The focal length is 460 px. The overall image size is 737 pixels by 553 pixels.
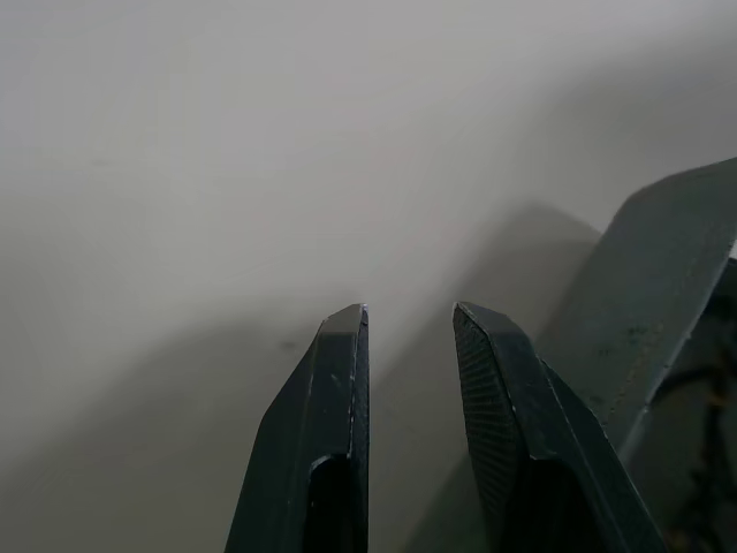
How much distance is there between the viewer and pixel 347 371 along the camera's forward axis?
0.236ft

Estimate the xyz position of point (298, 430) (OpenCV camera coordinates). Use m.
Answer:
(-0.010, 0.022, 0.064)

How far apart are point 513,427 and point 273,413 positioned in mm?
34

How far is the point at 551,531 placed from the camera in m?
0.06

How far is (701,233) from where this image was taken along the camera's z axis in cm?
9.6

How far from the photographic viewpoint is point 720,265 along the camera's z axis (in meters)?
0.09

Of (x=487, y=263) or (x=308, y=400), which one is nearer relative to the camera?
(x=308, y=400)

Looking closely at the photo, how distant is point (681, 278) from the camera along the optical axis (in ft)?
0.30

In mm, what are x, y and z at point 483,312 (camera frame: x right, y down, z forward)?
(22, 7, 87)

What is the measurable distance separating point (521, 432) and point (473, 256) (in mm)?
89

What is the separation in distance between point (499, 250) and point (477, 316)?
0.220 ft

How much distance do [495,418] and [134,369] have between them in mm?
86

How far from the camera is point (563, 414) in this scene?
6.4 centimetres

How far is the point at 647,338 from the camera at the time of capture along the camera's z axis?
0.09 metres

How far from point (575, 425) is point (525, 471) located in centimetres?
1.0

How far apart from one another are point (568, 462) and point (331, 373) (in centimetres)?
3.6

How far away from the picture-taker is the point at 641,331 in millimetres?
88

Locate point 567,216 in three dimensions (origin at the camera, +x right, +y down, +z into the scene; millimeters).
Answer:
(69, -22, 157)

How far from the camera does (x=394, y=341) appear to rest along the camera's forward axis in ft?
0.40

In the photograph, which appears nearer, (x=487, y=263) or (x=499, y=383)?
(x=499, y=383)
